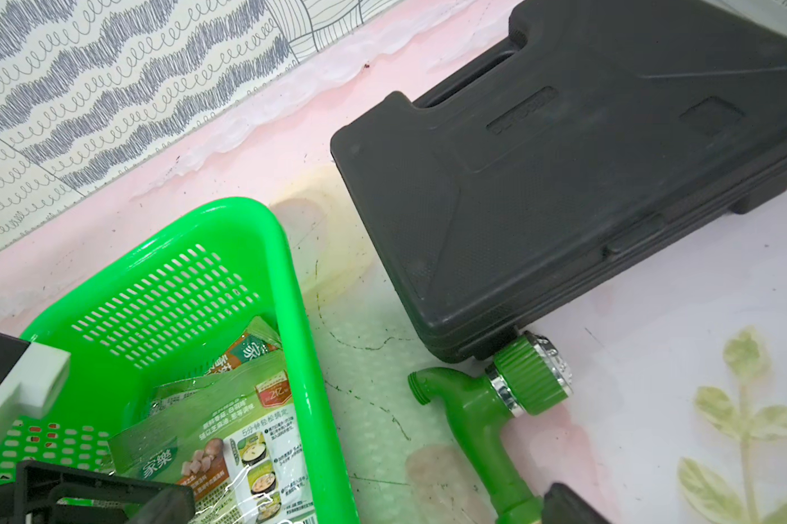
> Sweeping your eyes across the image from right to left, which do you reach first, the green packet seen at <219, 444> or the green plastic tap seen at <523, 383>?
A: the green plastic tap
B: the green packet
A: the green plastic tap
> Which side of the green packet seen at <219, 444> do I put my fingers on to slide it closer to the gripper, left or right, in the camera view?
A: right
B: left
B: left
